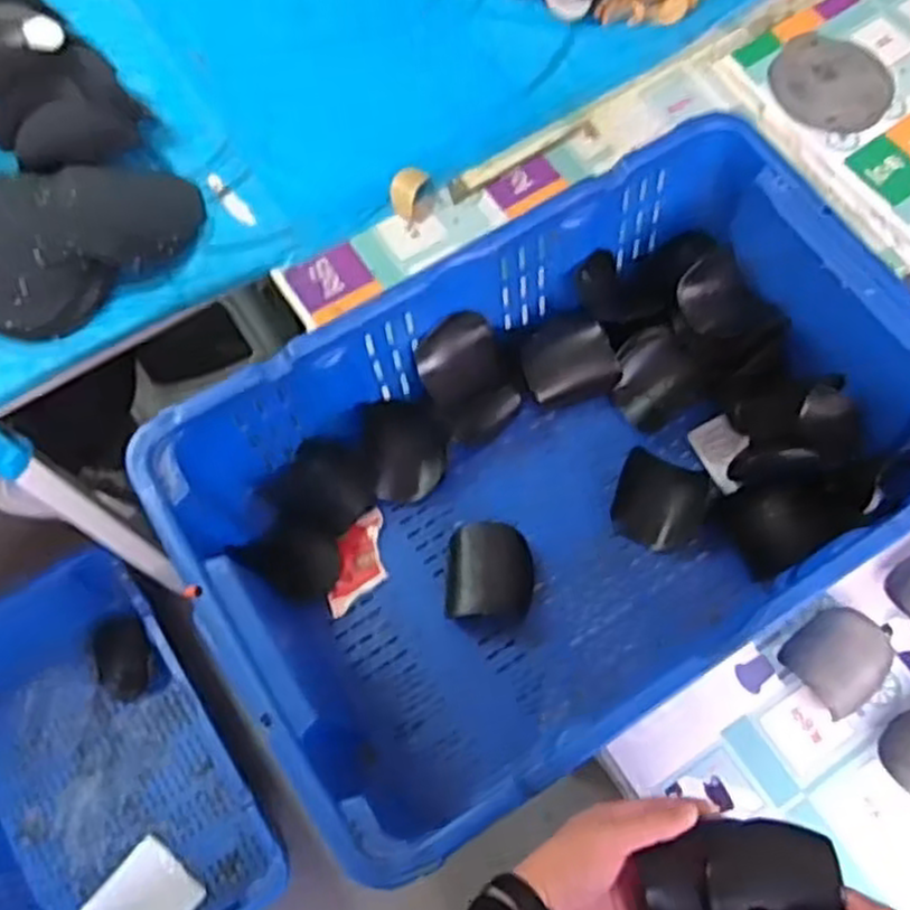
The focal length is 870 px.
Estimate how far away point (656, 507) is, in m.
0.830
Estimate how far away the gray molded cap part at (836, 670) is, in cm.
81.0
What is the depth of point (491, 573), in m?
0.811
